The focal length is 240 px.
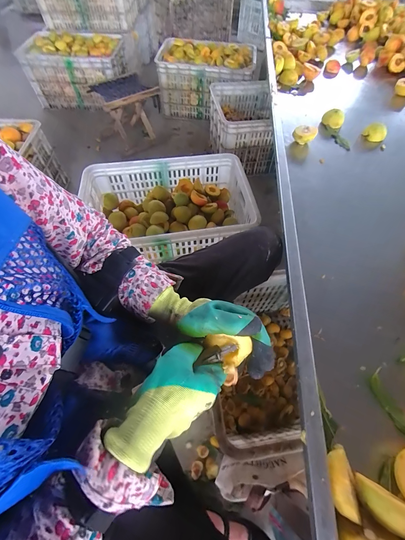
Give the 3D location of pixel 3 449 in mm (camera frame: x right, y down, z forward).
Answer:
(-121, 109, 144)

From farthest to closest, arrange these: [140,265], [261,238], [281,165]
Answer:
1. [281,165]
2. [261,238]
3. [140,265]

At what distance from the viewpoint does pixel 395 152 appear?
658 millimetres

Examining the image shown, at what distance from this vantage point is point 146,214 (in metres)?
0.876

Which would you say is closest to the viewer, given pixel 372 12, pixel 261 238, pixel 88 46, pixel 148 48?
pixel 261 238

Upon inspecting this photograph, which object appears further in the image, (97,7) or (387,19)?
(97,7)

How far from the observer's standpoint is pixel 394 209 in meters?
0.541

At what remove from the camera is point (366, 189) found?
1.819 ft

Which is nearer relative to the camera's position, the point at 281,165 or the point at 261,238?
the point at 261,238

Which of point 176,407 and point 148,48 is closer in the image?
point 176,407

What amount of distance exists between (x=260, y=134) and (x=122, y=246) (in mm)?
977

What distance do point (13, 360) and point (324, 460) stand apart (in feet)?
1.089

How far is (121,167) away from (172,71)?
86.0cm

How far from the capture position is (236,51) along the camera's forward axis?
129.1 centimetres

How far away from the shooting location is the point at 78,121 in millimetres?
1521

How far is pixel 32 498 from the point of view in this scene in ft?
0.657

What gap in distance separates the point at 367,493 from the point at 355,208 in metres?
0.491

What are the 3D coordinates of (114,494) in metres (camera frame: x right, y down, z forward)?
(-0.072, 0.184, 0.194)

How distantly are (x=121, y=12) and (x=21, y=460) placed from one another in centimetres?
198.6

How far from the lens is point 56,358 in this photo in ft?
0.705

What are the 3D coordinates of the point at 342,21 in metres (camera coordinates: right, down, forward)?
(0.680, -1.205, 1.152)

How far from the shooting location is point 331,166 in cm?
60.6

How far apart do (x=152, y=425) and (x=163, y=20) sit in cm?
238.7
